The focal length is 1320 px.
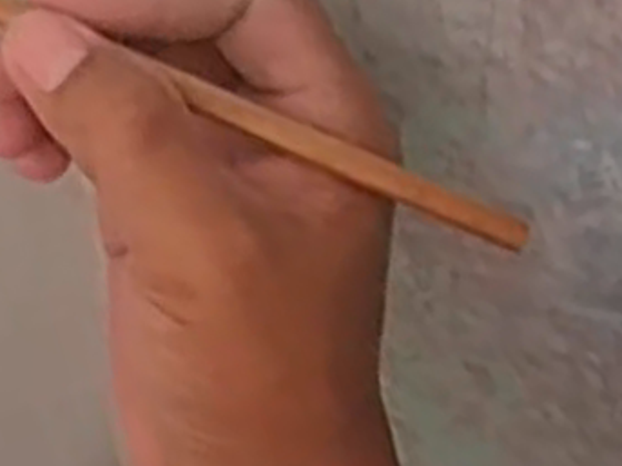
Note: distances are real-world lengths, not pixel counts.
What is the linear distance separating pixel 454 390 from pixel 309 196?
0.184 meters

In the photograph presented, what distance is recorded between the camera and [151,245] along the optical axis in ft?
0.861

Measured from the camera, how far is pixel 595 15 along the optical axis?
0.292 meters

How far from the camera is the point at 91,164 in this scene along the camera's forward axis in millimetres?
260

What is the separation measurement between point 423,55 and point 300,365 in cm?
9.8

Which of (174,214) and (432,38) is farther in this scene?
(432,38)

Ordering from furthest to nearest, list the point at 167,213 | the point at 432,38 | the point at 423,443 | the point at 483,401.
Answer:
the point at 423,443
the point at 483,401
the point at 432,38
the point at 167,213

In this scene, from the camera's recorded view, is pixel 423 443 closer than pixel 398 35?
No

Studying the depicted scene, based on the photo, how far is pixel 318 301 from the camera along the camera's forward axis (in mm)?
282

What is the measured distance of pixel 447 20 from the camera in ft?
1.054

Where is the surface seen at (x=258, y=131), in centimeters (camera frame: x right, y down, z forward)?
(-1.1, -2.2, 28.0)

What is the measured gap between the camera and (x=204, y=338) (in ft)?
0.876

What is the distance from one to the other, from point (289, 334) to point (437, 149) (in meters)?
0.102

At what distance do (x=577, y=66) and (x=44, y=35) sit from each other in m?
0.122

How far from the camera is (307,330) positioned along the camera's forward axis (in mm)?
280

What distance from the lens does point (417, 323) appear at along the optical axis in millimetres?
434

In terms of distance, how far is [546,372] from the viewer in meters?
0.408

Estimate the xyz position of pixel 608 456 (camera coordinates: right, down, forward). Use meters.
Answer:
(0.094, 0.070, 0.422)

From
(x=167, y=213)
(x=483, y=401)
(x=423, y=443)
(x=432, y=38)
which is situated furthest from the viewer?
(x=423, y=443)

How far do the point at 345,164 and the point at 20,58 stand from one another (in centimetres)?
7.2

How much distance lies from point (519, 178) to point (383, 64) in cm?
4.7

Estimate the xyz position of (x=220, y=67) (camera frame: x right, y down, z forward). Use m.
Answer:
(-0.021, -0.037, 0.297)
